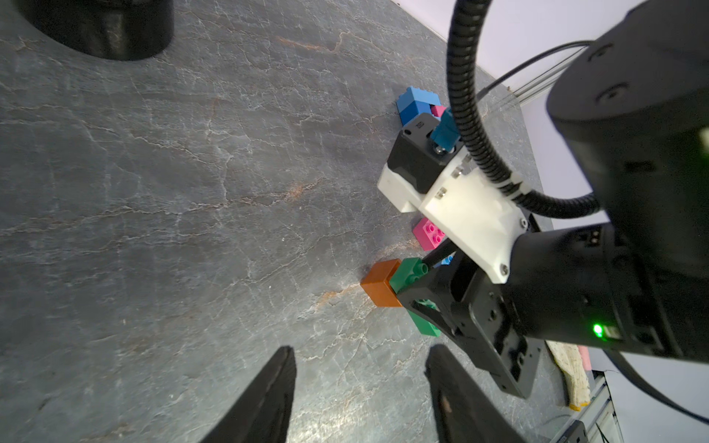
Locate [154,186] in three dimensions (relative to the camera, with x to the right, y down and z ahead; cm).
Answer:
(-14.8, -2.1, 18.1)

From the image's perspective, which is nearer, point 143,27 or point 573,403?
point 143,27

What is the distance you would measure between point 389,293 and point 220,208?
161 mm

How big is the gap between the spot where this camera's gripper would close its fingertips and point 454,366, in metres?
0.036

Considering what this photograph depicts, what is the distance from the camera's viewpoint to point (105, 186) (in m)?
0.166

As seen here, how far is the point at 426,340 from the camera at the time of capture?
0.974 ft

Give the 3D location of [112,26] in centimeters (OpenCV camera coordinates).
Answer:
(-16.3, -12.0, 16.5)

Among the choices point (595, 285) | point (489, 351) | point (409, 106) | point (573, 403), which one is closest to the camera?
point (595, 285)

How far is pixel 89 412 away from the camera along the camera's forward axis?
0.140m

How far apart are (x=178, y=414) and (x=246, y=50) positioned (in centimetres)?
29.2

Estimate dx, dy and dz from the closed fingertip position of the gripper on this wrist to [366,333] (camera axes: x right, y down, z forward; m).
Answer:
(0.009, 0.059, 0.158)

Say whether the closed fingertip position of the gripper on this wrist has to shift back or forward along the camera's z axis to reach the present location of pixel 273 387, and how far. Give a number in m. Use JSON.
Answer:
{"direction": "back", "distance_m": 0.021}

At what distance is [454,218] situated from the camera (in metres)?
0.125

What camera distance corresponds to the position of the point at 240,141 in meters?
0.226

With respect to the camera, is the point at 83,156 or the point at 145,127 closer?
the point at 83,156

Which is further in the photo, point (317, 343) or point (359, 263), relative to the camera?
point (359, 263)

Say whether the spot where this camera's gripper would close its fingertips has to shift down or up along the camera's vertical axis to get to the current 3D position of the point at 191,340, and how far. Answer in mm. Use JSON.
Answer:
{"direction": "down", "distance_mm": 29}

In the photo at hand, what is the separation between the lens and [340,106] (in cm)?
30.7

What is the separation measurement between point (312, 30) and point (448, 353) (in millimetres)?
358

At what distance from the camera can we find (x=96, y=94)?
0.574 feet

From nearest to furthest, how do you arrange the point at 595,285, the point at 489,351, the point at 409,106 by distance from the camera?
the point at 595,285 → the point at 489,351 → the point at 409,106

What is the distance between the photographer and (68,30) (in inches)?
6.40

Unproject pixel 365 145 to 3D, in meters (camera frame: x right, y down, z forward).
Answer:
(0.010, -0.087, 0.317)

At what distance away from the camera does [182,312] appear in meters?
0.174

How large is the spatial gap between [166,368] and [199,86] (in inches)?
8.14

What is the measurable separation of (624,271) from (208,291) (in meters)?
0.230

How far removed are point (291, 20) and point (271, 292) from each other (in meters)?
0.292
